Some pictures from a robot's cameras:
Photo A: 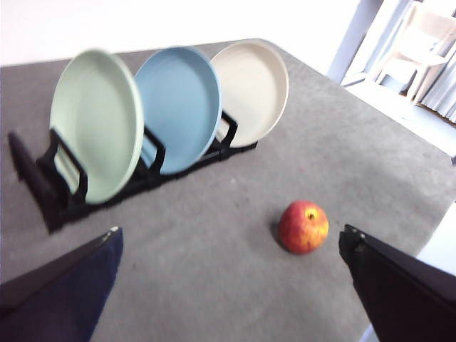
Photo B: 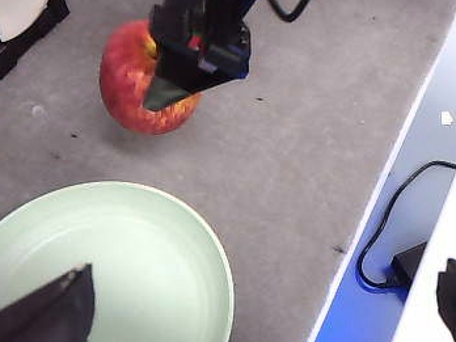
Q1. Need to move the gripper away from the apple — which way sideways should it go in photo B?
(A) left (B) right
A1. B

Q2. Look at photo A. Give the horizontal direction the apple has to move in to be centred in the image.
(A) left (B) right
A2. A

